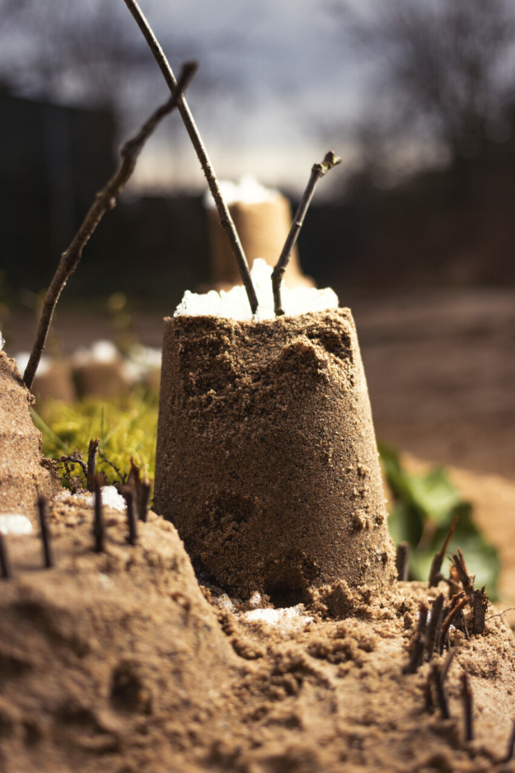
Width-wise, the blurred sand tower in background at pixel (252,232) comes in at 15.0 cm.
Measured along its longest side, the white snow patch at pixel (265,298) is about 9.0 cm.
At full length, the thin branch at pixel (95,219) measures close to 16.9 cm.
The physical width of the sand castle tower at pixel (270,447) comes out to 11.6 cm.
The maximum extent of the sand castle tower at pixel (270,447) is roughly 16.8 cm.
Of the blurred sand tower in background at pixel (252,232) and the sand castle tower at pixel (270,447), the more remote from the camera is the blurred sand tower in background.
